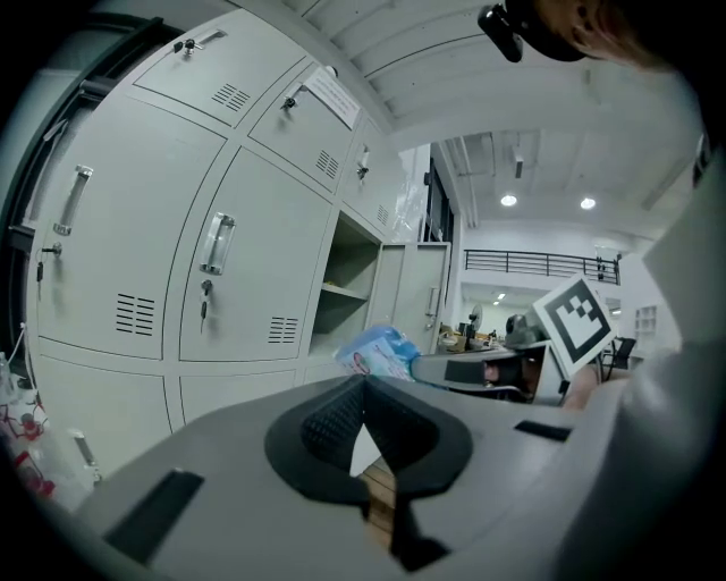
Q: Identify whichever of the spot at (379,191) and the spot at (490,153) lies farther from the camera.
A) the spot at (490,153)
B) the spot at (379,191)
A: A
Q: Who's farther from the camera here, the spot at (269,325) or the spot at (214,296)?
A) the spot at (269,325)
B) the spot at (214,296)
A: A
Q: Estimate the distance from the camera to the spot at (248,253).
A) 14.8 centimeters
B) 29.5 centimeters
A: B
